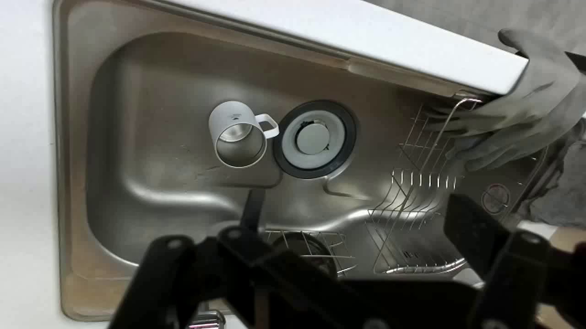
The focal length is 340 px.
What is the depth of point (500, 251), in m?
0.101
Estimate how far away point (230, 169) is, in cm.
67.7
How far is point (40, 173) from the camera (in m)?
0.381
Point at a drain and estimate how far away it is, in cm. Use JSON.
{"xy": [314, 143], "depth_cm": 73.2}
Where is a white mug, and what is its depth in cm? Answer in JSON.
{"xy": [239, 135], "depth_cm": 63.4}
